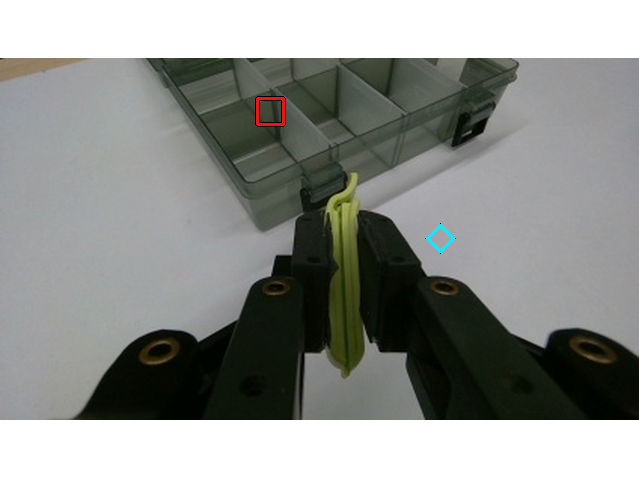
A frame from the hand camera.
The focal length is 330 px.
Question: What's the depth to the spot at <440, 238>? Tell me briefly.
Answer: Its depth is about 18.3 centimetres.

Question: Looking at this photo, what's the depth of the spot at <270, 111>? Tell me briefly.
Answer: 20.5 centimetres, roughly.

